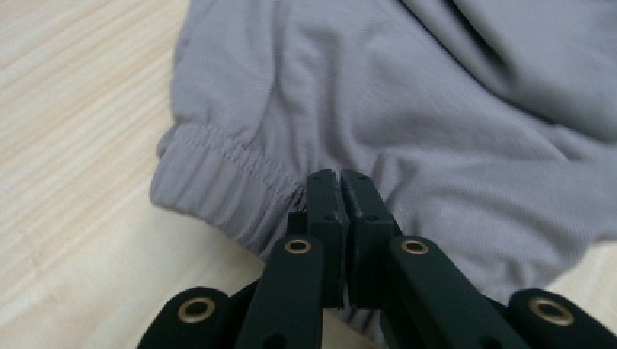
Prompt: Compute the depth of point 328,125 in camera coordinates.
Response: Roughly 13.6 centimeters from the viewpoint.

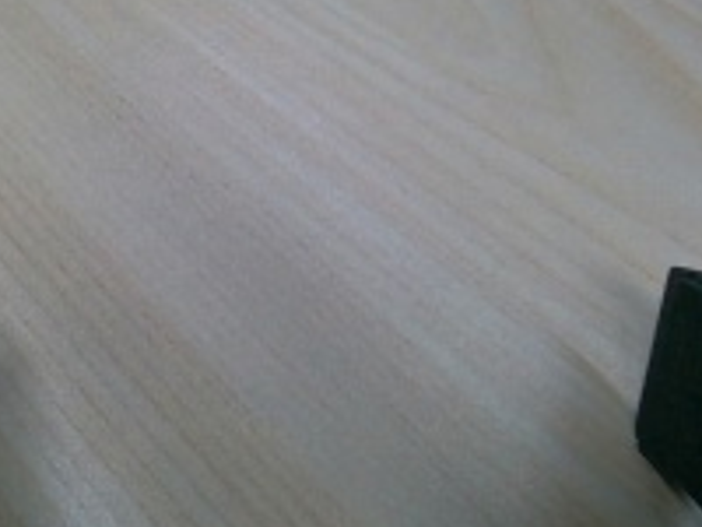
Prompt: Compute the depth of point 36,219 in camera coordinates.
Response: Roughly 10.5 centimeters from the viewpoint.

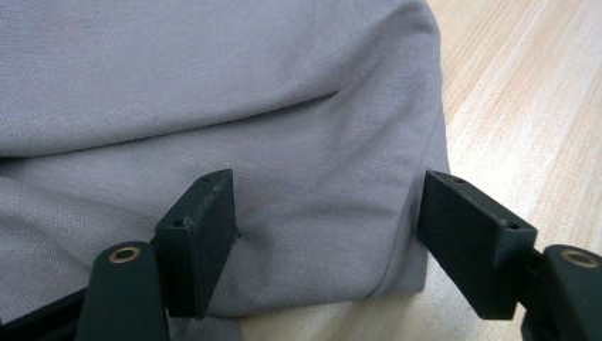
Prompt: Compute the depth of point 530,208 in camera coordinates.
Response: Roughly 11.5 centimeters from the viewpoint.

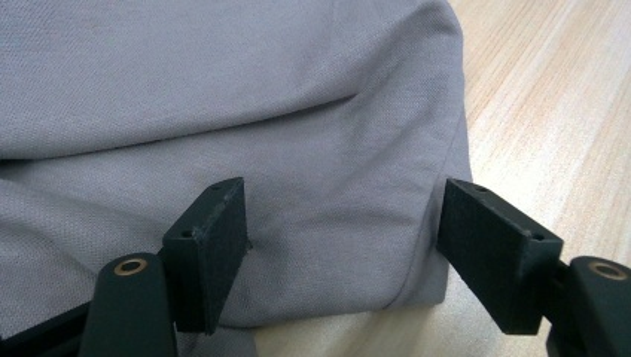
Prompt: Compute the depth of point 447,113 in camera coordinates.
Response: Roughly 10.8 centimeters from the viewpoint.

